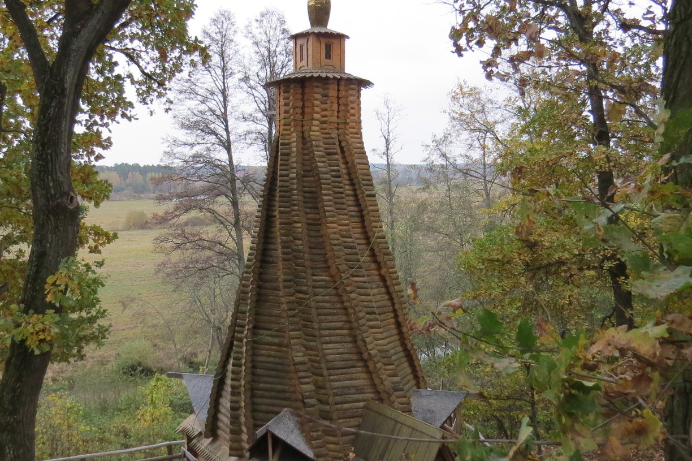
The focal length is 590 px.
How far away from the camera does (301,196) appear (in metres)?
10.2

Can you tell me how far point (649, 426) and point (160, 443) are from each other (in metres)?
17.0

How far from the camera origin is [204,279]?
70.9 feet

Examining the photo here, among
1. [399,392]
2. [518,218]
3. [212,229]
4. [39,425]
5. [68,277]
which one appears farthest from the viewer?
[212,229]

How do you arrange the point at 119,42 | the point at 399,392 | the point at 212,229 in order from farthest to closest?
the point at 212,229, the point at 399,392, the point at 119,42

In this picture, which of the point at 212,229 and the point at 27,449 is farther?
the point at 212,229

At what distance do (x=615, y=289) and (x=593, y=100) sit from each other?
11.1ft

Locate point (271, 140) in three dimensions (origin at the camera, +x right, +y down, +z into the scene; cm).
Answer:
(-260, -306, 2024)

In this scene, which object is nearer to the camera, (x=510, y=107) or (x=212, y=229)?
(x=510, y=107)

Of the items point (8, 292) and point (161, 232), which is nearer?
point (8, 292)

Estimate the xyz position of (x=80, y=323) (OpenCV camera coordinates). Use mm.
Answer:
(-5067, 1770, 10969)

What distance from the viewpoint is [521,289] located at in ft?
38.1

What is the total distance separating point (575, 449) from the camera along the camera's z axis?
4.08 ft

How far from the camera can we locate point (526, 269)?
11.4m

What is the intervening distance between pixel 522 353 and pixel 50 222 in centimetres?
624

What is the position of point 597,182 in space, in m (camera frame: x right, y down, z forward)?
(4.32, -0.81, 10.57)

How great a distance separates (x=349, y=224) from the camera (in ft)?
34.2

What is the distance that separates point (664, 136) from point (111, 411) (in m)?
24.4

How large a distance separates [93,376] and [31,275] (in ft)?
68.3

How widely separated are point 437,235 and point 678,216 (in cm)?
2501

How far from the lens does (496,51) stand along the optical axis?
23.3 feet

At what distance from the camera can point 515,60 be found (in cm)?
615

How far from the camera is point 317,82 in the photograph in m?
10.4
